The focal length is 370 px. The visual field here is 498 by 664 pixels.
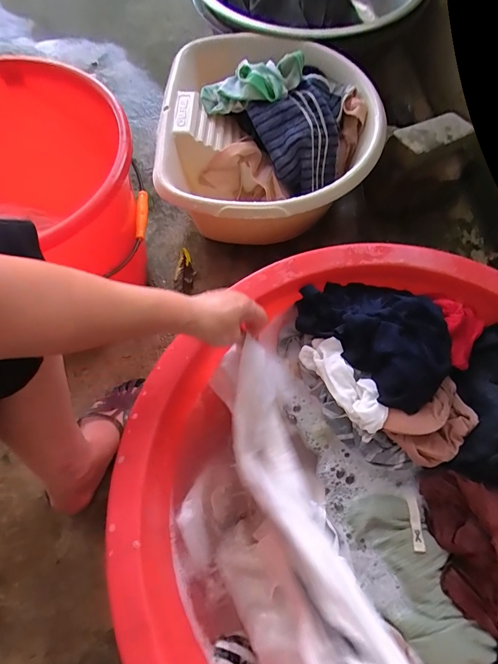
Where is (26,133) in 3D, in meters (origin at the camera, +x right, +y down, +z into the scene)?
(-0.371, -0.332, 0.621)

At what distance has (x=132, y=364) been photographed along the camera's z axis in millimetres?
663

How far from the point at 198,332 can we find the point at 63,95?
1.318 ft

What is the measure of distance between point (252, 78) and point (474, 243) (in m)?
0.544

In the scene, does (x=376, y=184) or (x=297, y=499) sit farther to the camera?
(x=376, y=184)

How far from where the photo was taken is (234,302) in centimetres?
42.4

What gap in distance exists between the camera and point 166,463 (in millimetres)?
500

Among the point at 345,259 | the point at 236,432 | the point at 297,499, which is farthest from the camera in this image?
the point at 345,259

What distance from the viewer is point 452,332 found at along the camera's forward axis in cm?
52.7

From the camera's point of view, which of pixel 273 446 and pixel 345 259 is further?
pixel 345 259

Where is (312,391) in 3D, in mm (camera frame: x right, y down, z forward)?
(92, 86, 538)

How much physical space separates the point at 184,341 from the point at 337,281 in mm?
250

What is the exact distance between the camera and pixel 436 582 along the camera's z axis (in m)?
0.463

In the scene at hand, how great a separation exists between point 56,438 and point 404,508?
44.7cm

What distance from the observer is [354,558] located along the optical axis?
0.481 metres

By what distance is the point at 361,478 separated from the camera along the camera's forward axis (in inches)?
20.43

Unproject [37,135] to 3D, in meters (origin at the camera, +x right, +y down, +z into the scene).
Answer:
(-0.358, -0.332, 0.629)

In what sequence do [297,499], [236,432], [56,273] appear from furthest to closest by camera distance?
1. [236,432]
2. [297,499]
3. [56,273]

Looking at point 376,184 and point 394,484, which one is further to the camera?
point 376,184

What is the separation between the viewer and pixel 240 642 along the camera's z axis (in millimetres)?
457

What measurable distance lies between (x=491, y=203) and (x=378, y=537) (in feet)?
2.271

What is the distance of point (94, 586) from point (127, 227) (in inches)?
20.23

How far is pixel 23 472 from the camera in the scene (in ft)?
1.896
